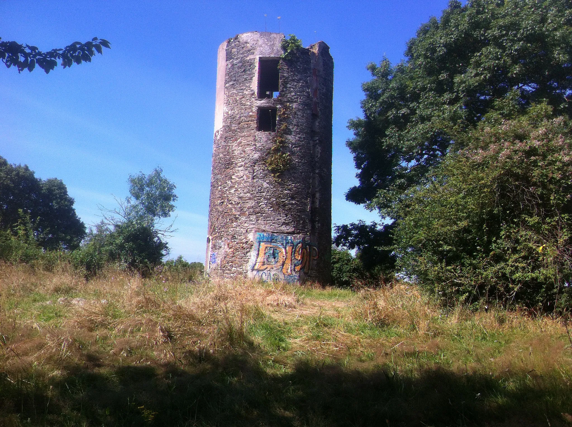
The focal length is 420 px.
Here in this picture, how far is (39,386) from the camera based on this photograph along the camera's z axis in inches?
173

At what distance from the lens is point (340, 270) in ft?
59.4

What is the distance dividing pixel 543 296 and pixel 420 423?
4.42 meters

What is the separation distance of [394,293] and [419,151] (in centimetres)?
699

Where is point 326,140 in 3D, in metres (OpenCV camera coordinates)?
(1.23, -2.25, 13.05)

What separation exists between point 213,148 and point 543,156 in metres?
8.87

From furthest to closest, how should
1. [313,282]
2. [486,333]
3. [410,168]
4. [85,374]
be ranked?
[410,168]
[313,282]
[486,333]
[85,374]

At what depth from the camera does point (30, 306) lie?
7.43 m

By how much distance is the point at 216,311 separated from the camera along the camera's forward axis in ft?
21.2

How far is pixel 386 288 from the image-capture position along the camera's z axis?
8211 mm

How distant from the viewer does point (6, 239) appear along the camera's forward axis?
1330 centimetres

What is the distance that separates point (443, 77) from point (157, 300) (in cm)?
1099

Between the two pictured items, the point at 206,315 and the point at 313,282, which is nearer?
the point at 206,315

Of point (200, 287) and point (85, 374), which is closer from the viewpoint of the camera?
point (85, 374)

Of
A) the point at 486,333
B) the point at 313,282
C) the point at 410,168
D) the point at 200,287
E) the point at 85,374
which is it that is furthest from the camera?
the point at 410,168

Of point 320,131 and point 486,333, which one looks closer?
point 486,333

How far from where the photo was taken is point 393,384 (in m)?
4.55

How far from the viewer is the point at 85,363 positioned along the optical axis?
5023 millimetres

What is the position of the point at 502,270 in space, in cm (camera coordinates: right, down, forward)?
(362, 96, 710)

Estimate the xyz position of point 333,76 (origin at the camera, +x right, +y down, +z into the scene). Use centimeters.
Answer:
(153, -446, 1377)

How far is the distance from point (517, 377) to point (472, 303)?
289cm

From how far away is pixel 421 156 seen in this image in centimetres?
1379

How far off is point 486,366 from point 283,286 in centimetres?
592
